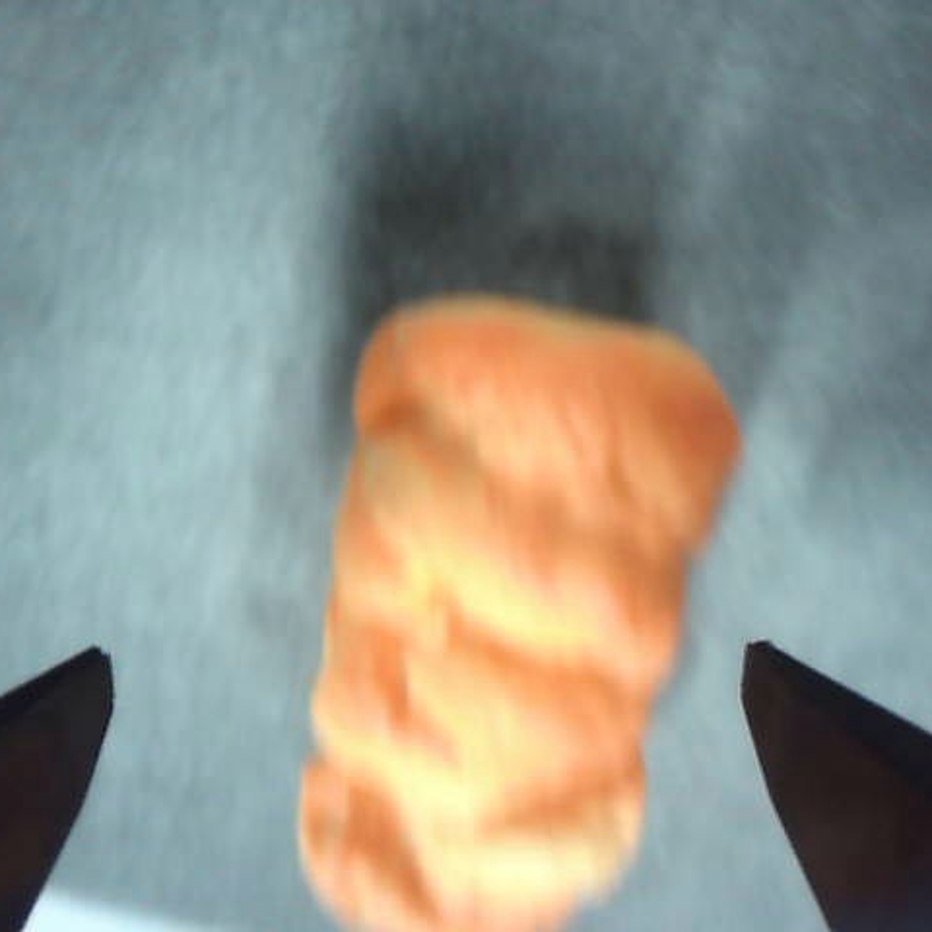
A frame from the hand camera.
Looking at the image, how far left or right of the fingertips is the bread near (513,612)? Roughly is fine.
That's 1 cm to the right.
